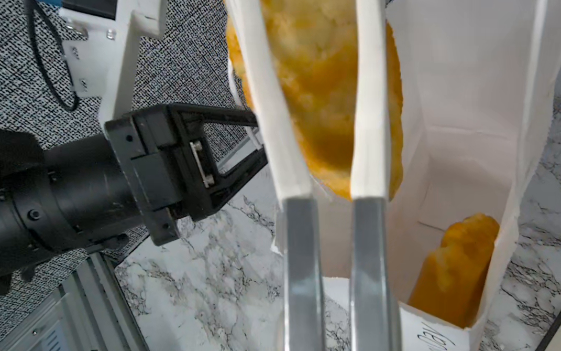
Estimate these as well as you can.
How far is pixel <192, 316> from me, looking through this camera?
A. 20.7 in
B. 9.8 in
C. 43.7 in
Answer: A
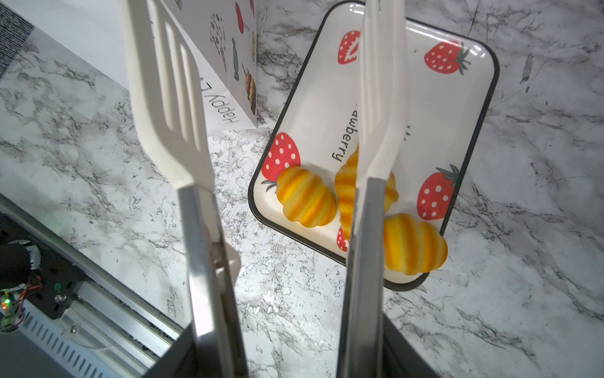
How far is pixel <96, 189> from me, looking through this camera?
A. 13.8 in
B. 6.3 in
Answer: A
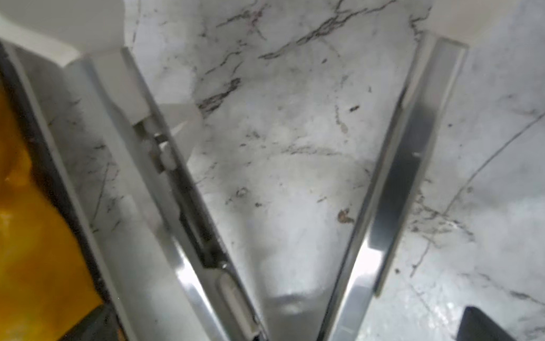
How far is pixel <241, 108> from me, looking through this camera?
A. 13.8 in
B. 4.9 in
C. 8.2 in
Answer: B
